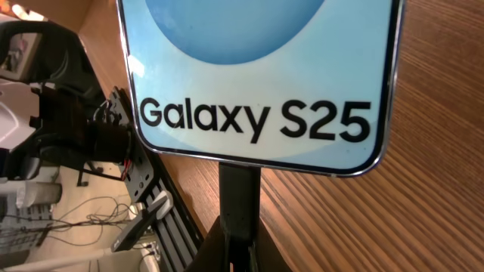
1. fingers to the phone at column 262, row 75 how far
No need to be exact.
6 cm
